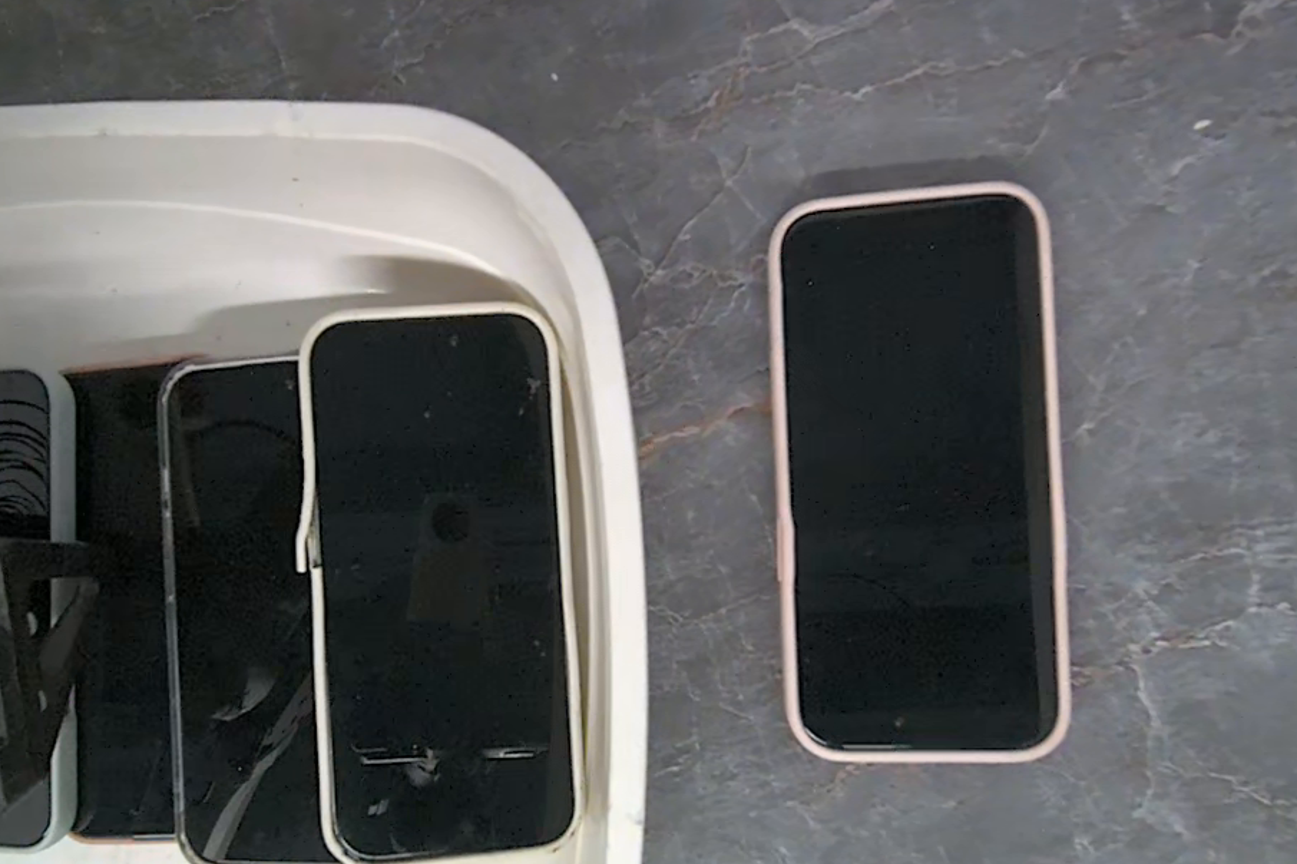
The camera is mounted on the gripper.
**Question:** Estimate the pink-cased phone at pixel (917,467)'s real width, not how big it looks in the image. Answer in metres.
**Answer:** 0.077

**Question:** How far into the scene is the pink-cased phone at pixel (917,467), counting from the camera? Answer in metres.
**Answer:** 0.277

